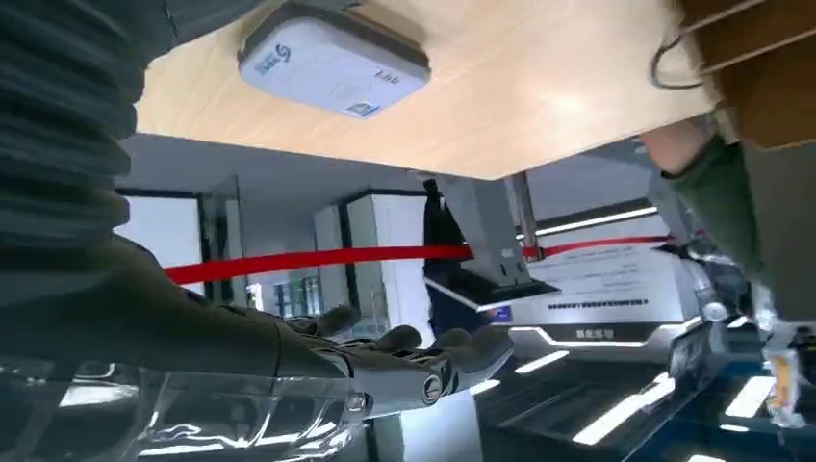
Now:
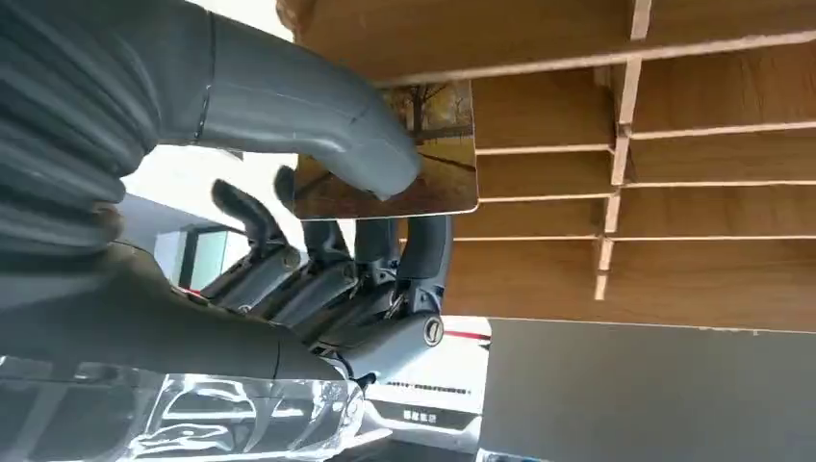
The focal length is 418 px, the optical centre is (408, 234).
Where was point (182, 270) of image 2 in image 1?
[343, 239]
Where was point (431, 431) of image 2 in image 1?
[610, 346]
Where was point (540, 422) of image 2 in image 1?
out of view
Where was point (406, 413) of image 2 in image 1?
[579, 332]
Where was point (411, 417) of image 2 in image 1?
[585, 335]
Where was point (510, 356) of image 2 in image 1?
[796, 208]
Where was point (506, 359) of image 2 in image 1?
[791, 213]
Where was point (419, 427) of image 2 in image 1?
[596, 344]
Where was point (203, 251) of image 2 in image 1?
[355, 218]
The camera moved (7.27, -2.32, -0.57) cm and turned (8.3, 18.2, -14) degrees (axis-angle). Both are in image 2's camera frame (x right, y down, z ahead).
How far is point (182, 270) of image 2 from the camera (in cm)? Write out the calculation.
Same point in image 1: (343, 239)
Lens distortion: small
With the camera's turn undone = (343, 239) rotated by (-8.3, -18.2, 14) degrees = (187, 268)
Parallax in x = 187 - 182 = 5 px, too small to triangulate
Depth by eye ~ 384.7 cm
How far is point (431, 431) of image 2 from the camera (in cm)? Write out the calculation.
Same point in image 1: (610, 346)
Lens distortion: small
With the camera's turn undone = (610, 346) rotated by (-8.3, -18.2, 14) degrees = (433, 430)
Parallax in x = 433 - 431 = 2 px, too small to triangulate
Depth by eye ~ 806.8 cm
